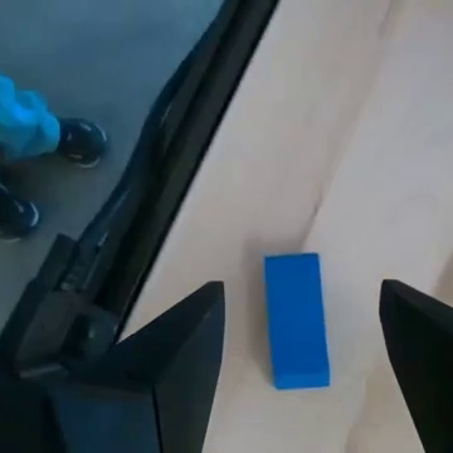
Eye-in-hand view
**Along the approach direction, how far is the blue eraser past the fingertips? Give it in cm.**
3.5 cm

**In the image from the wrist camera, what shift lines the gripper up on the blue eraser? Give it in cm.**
left by 0.0 cm / down by 3.0 cm

